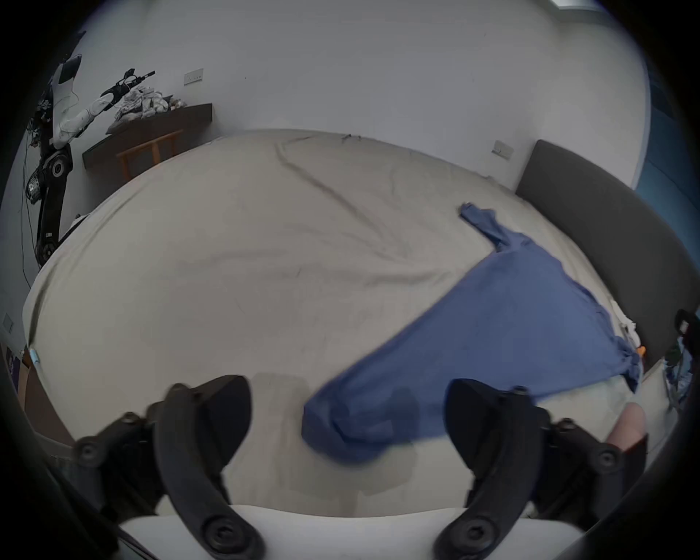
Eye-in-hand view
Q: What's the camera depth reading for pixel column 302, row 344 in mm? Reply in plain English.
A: Pixel column 302, row 344 lies at roughly 164 millimeters from the camera.
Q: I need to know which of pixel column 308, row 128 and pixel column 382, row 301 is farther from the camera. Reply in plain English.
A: Between pixel column 308, row 128 and pixel column 382, row 301, the greater distance from the camera belongs to pixel column 308, row 128.
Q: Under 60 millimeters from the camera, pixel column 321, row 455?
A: No
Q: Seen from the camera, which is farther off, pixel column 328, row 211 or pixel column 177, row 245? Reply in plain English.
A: Comparing pixel column 328, row 211 with pixel column 177, row 245, the object at greater depth is pixel column 328, row 211.
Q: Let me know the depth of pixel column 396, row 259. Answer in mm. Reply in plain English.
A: Pixel column 396, row 259 sits 261 millimeters from the camera.
